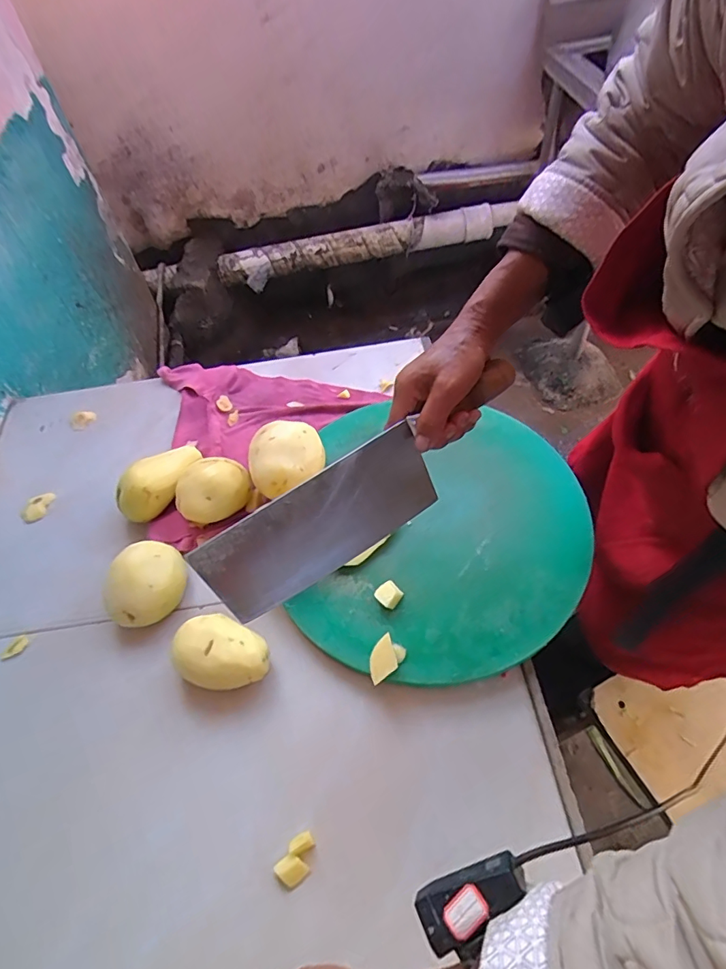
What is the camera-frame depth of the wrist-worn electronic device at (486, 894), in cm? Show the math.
Edge pixels: (423, 931), (525, 889)
Real size across the view ≈ 7.1 cm
Size in pixels = sqrt((525 - 423)^2 + (931 - 889)^2) = 110 px
Focal length ≈ 490 px
Depth = focal length * real size / size in pixels = 490 * 7.1 / 110 = 31.6 cm
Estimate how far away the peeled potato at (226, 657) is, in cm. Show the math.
Edge pixels: (171, 652), (269, 652)
Real size across the view ≈ 11.1 cm
Size in pixels = 269 - 171 = 98 px
Depth = focal length * real size / size in pixels = 490 * 11.1 / 98 = 55.5 cm
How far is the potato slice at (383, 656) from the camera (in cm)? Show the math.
Edge pixels: (387, 633), (375, 686)
Real size across the view ≈ 5.8 cm
Size in pixels = sqrt((387 - 375)^2 + (686 - 633)^2) = 54 px
Depth = focal length * real size / size in pixels = 490 * 5.8 / 54 = 52.6 cm
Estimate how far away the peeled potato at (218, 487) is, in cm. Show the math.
Edge pixels: (174, 492), (251, 492)
Real size across the view ≈ 10.5 cm
Size in pixels = 251 - 174 = 77 px
Depth = focal length * real size / size in pixels = 490 * 10.5 / 77 = 66.8 cm
